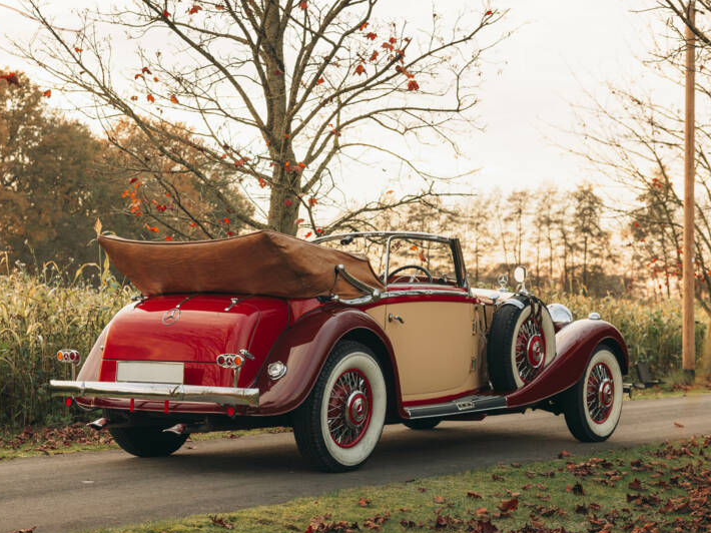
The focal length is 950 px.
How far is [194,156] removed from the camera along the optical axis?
14.8 meters

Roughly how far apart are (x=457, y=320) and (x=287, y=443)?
2.11 meters

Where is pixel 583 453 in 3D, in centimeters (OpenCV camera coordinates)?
(209, 171, 877)

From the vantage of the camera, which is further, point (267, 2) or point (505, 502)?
point (267, 2)

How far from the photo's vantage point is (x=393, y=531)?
5.48 m

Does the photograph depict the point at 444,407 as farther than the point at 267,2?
No

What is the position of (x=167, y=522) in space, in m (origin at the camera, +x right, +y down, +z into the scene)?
(-1.05, 1.43, 5.27)

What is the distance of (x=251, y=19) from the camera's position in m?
13.1

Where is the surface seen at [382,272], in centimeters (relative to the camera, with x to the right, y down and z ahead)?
(23, 5, 830)

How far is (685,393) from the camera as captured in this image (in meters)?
17.2

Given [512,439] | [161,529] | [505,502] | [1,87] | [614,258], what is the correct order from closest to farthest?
[161,529] < [505,502] < [512,439] < [1,87] < [614,258]

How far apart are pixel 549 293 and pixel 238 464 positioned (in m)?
14.5

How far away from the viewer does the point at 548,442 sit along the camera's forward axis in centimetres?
963

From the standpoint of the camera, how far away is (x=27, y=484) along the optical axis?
21.5 feet

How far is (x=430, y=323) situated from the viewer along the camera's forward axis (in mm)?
8217

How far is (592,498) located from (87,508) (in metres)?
3.49

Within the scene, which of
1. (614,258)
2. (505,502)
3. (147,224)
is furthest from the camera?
(614,258)

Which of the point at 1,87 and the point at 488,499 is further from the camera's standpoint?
the point at 1,87

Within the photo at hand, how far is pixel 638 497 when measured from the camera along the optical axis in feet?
22.4

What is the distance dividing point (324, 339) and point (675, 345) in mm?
16277

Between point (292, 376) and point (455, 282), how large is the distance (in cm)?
267

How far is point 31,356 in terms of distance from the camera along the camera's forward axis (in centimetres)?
994

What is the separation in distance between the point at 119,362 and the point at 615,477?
3961 mm
